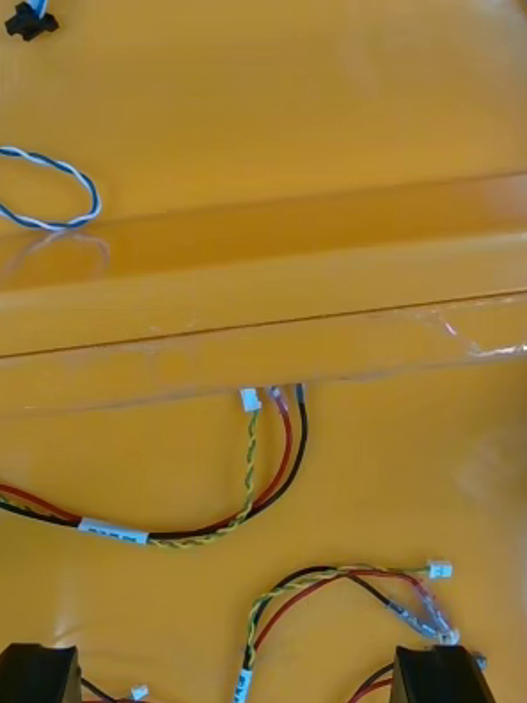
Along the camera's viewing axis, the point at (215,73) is 20 centimetres out.
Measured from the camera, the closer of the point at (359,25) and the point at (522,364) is the point at (359,25).
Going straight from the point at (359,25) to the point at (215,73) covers 4 centimetres.
